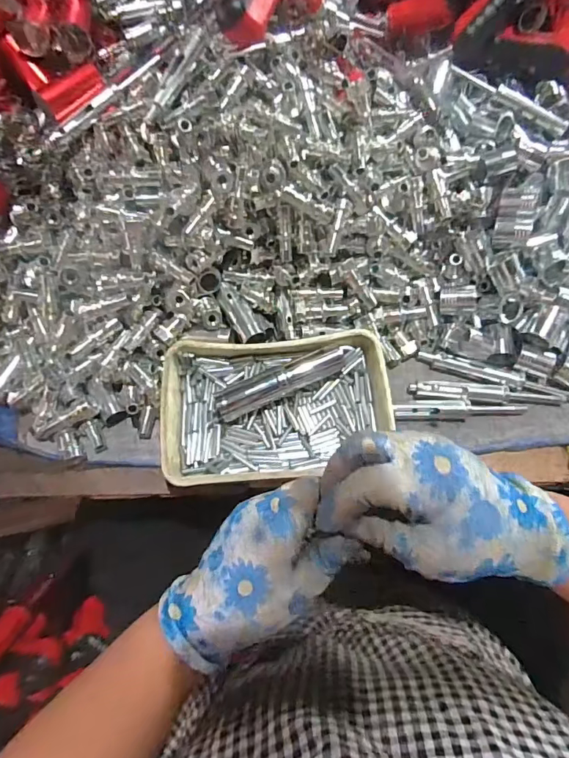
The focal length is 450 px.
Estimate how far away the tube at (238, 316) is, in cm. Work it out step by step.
Edges: (221, 282), (260, 342)
Physical size ≈ 6.9 cm
Size in the image = √((260 - 221)² + (342 - 282)²) = 72 px
Depth = focal length × physical size / size in the image = 450 × 6.9 / 72 = 43.1 cm
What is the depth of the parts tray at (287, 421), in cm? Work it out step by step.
Edges: (159, 418), (393, 407)
Physical size ≈ 21.6 cm
Size in the image = √((393 - 159)² + (418 - 407)²) = 234 px
Depth = focal length × physical size / size in the image = 450 × 21.6 / 234 = 41.5 cm
